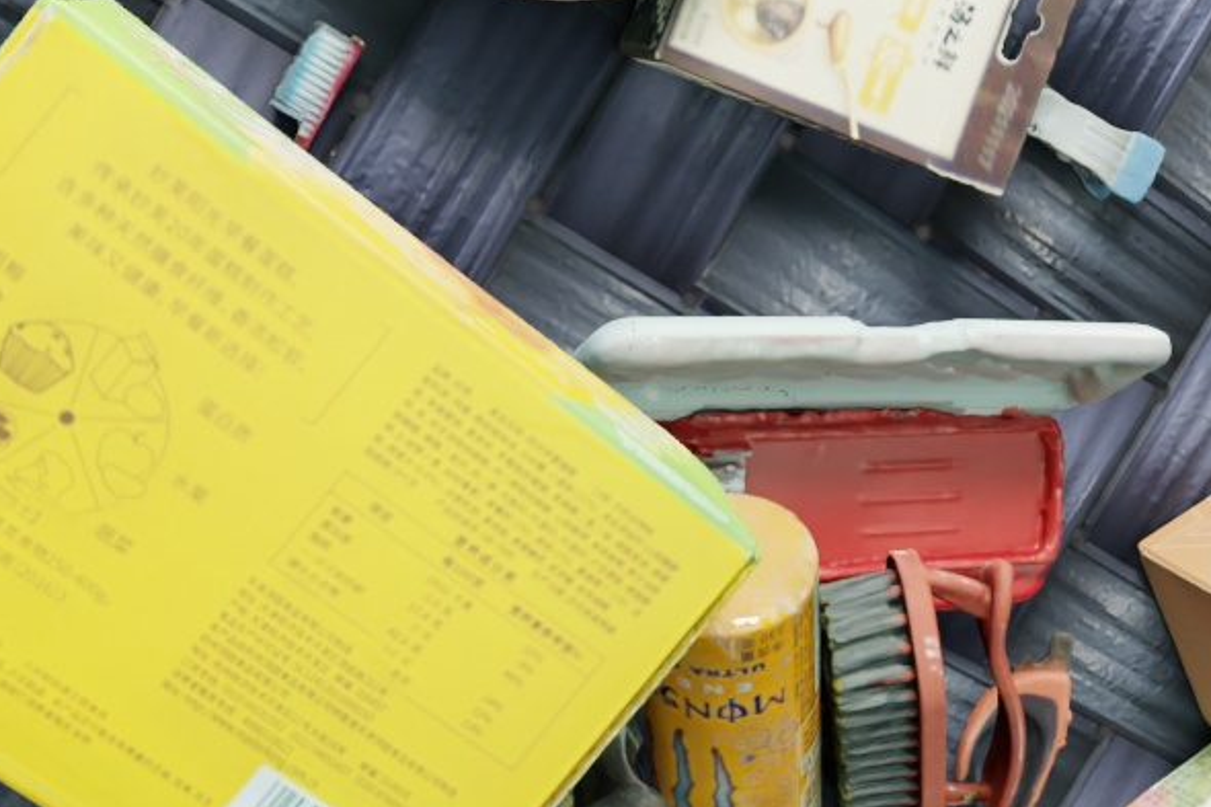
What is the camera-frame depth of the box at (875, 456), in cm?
63.3
